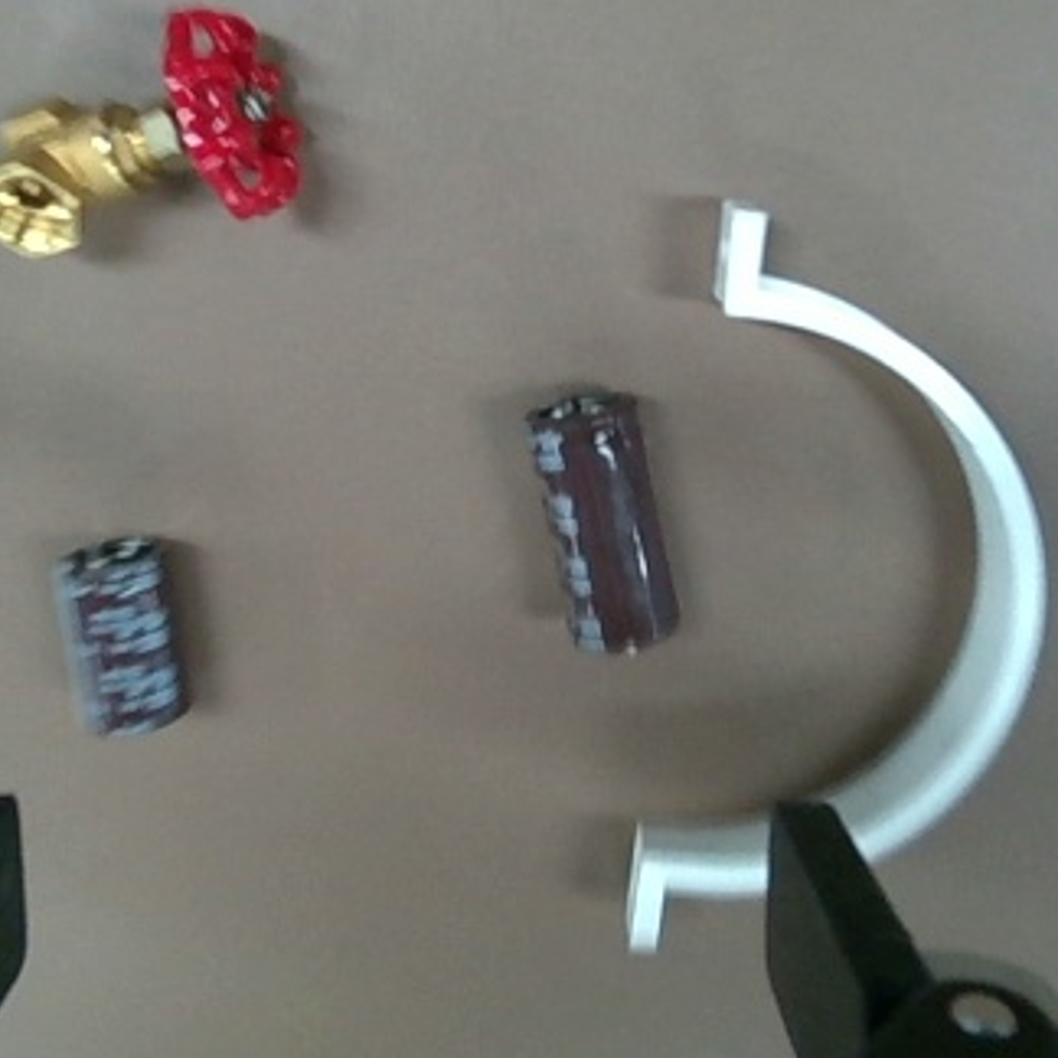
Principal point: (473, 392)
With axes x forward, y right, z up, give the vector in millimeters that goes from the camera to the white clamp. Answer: (320, 135, -48)
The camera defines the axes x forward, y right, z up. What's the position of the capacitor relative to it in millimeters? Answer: (322, 33, -32)
